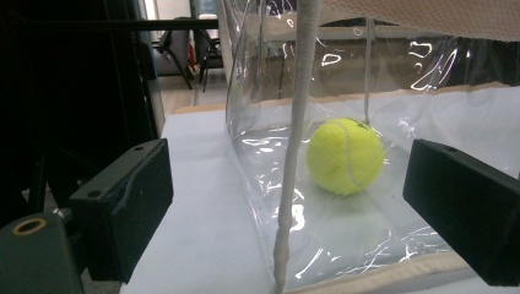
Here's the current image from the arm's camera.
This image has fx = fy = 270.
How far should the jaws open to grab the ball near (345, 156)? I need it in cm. About 6.8 cm across.
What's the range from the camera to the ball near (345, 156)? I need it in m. Somewhere near 0.223 m.
